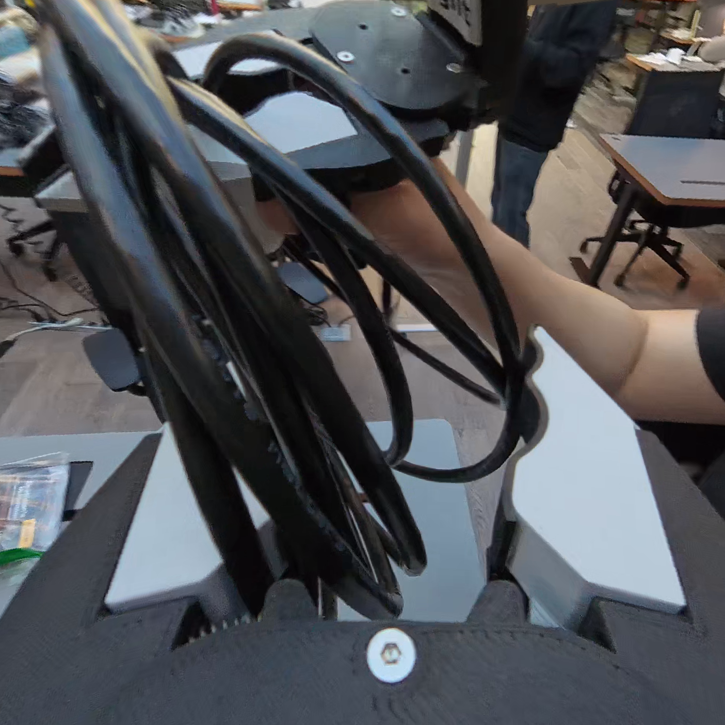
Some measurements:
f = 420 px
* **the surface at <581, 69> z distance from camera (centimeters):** 157.2
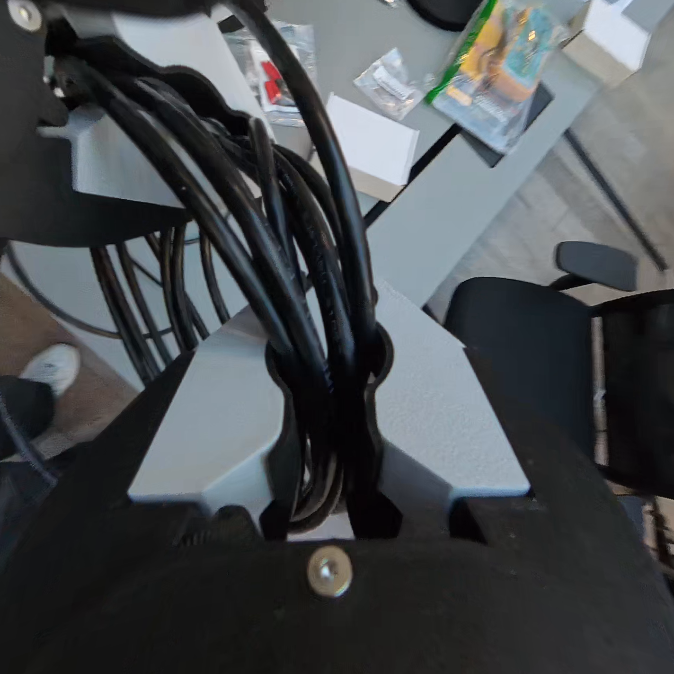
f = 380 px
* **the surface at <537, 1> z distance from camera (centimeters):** 77.1
